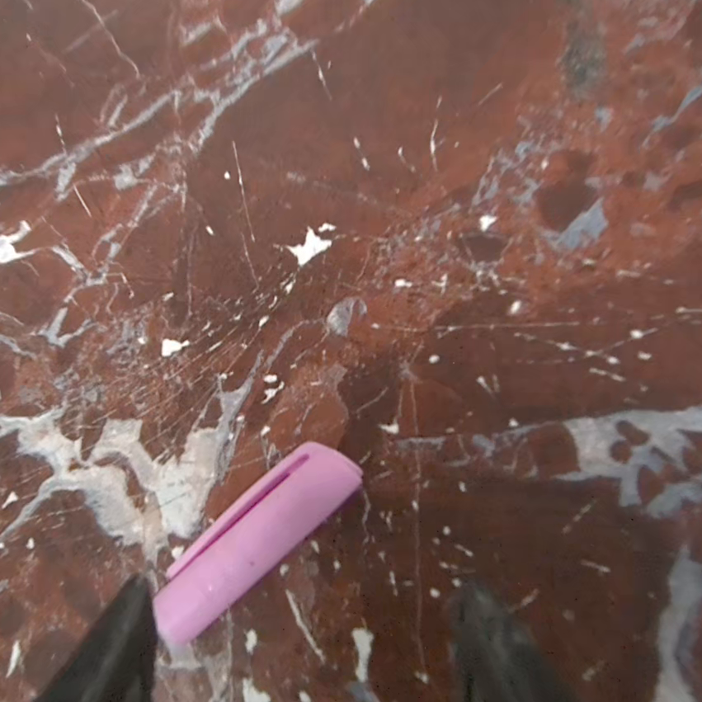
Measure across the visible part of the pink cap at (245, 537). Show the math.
Physical size ≈ 1.8 cm
Edges: (223, 513), (274, 568)
Size in the image = √((274 - 223)² + (568 - 513)²) = 75 px
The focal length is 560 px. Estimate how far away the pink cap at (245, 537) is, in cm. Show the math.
Depth = focal length · physical size / size in the image = 560 · 1.8 / 75 = 13.4 cm
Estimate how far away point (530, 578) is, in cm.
13.1
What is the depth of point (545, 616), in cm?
12.8
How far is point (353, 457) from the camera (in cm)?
14.8
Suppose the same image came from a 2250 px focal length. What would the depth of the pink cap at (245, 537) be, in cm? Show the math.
Depth = focal length · physical size / size in the image = 2250 · 1.8 / 75 = 54.0 cm
